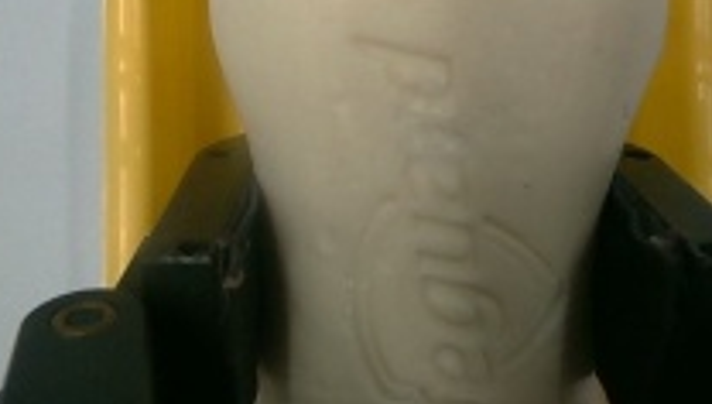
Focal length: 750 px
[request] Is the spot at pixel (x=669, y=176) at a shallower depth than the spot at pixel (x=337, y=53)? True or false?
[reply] False.
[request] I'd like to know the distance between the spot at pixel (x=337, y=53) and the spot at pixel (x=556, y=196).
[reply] 2.4 centimeters.
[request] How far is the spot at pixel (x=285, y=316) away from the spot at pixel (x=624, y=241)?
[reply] 3.6 centimeters.
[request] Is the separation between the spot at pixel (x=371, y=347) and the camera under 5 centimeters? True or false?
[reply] False.
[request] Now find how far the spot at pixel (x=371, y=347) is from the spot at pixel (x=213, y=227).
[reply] 1.9 centimeters.
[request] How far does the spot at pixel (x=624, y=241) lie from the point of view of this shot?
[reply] 7.8 centimeters.
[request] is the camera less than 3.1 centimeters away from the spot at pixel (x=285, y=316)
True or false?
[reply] False.
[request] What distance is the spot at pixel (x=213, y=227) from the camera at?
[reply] 7.3 centimeters.
